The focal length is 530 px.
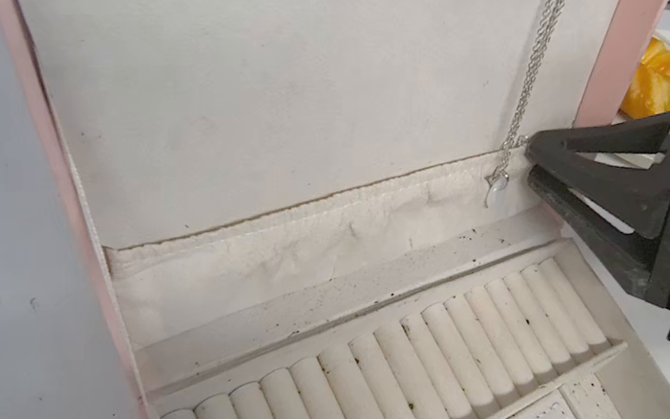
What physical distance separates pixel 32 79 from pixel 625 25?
0.230 m

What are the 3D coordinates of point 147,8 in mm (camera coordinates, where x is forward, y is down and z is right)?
(153, -49, -48)

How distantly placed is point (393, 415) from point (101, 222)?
0.146 meters

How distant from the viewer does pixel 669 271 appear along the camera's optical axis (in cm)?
20.6

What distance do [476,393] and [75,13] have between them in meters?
0.218

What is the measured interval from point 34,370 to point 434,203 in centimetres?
21.1

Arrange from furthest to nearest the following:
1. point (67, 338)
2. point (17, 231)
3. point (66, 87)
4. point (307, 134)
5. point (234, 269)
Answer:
point (17, 231), point (67, 338), point (234, 269), point (307, 134), point (66, 87)

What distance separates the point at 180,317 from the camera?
0.231 metres

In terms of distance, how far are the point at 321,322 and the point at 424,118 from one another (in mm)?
101

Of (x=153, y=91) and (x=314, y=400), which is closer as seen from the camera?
(x=153, y=91)

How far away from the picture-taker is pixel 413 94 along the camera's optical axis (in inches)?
8.37

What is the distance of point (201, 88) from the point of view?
0.570 ft

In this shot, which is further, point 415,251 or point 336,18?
point 415,251

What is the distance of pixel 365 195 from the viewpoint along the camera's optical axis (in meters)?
0.233

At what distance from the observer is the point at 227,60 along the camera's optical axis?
172 mm

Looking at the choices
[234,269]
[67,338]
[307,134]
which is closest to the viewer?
[307,134]

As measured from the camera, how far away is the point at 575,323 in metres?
0.281

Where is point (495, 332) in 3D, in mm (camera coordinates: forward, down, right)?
(273, 63, 87)

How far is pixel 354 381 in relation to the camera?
248 millimetres

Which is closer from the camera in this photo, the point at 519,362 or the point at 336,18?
the point at 336,18

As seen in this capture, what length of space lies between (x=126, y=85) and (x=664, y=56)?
0.519 m

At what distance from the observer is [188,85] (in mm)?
172

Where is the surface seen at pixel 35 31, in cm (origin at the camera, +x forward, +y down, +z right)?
(14.6, -4.0, -7.2)
